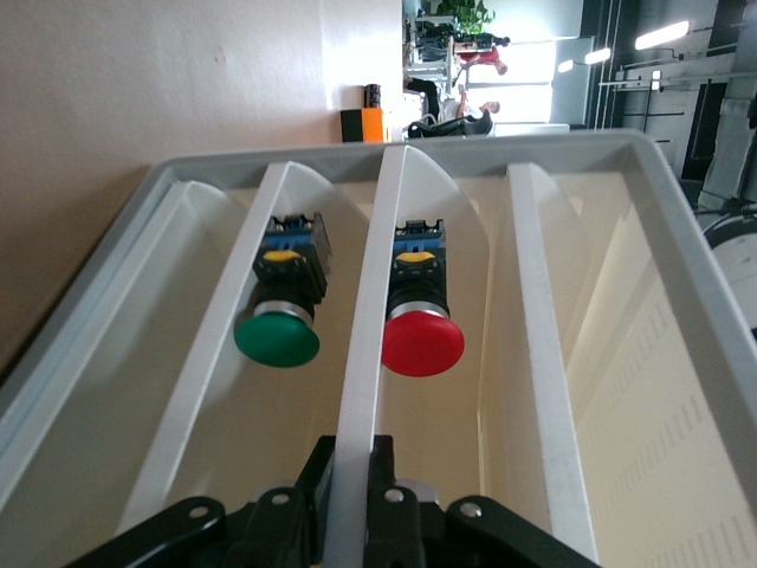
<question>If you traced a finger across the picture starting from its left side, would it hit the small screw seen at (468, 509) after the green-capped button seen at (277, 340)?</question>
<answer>yes</answer>
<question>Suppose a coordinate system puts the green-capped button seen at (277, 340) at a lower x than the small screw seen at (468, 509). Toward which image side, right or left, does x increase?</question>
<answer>right</answer>
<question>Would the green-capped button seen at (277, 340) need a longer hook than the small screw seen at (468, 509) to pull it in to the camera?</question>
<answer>yes</answer>
